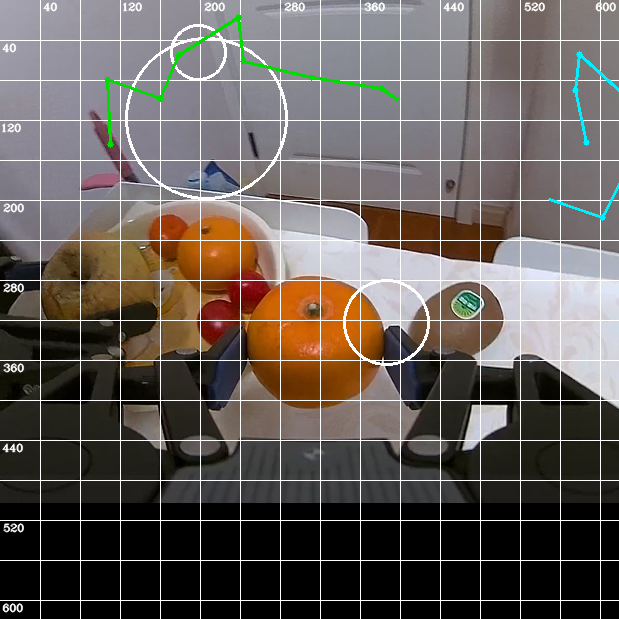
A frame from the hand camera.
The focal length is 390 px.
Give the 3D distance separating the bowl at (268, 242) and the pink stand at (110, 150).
34.8 centimetres

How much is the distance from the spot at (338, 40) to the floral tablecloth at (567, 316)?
100.6 centimetres

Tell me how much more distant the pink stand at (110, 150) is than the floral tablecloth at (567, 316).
24.8 centimetres

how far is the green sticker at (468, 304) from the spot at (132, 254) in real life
20.5 centimetres

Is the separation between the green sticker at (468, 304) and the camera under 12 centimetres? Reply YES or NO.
NO

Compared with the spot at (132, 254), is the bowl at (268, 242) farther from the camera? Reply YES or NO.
YES

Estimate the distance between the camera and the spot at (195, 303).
29.5 centimetres

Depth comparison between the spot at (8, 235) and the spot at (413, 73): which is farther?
the spot at (413, 73)

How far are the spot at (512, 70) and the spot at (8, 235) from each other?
128.8 centimetres

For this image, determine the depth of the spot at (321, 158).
135.0 centimetres

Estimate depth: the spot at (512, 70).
86.8 centimetres

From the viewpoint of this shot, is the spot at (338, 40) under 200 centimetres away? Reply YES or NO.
YES

